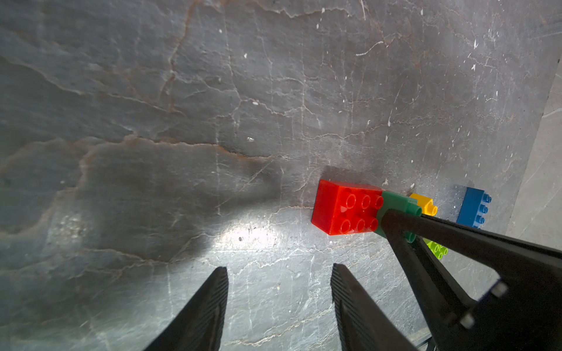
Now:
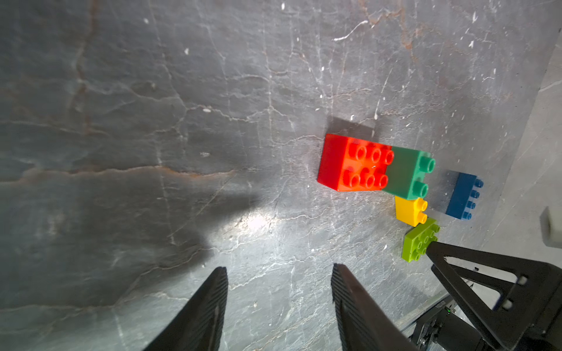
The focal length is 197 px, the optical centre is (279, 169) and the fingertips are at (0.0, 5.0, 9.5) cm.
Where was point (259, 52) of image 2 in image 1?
[298, 60]
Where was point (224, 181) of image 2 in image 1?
[263, 165]
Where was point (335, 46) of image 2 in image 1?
[356, 60]
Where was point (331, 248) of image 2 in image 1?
[347, 244]
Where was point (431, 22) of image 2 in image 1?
[436, 46]
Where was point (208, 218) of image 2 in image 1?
[247, 196]
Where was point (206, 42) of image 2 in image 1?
[259, 50]
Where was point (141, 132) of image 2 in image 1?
[207, 115]
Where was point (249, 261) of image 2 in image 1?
[277, 243]
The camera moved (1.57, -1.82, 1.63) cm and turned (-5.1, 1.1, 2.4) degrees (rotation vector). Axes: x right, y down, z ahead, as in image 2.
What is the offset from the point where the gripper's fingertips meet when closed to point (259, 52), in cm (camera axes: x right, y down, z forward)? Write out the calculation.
Match in image 1: (298, 60)
Lens distortion: small
With the camera's turn undone = (298, 60) rotated by (5.1, -1.1, -2.4) degrees = (290, 35)
Disparity in x = 290 - 259 = 31 px
Pixels from centre = 290 - 279 = 11 px
Depth = (focal length * move right - pixels from centre * move ahead) / disparity = (197 * 1.57 - 11 * 1.63) / 31 = (309.29 - 17.93) / 31 = 291.36 / 31 = 9.4 cm
Right of the camera ~ -0.9 cm
Down from the camera ~ -5.2 cm
Offset = (right, down, depth) - fingertips = (-0.9, -5.2, 9.4) - (0.0, 5.0, 9.5) = (-0.9, -10.2, -0.1) cm
Between the fingers? no
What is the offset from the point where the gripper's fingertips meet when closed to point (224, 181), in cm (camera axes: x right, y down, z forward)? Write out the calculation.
Match in image 1: (263, 165)
Lens distortion: small
With the camera's turn undone = (263, 165) rotated by (5.1, -1.1, -2.4) degrees = (259, 148)
Disparity in x = 259 - 224 = 35 px
Pixels from centre = 259 - 279 = -20 px
Depth = (focal length * move right - pixels from centre * move ahead) / disparity = (197 * 1.57 - (-20) * 1.63) / 35 = (309.29 - (-32.6)) / 35 = 341.89 / 35 = 9.8 cm
Right of the camera = (x - centre x) * depth / focal length = (224 - 279) * 9.8 / 197 = -2.7 cm
Down from the camera = (y - centre y) * depth / focal length = (181 - 169) * 9.8 / 197 = 0.6 cm
Offset = (right, down, depth) - fingertips = (-2.7, 0.6, 9.8) - (0.0, 5.0, 9.5) = (-2.7, -4.4, 0.3) cm
Between the fingers? no
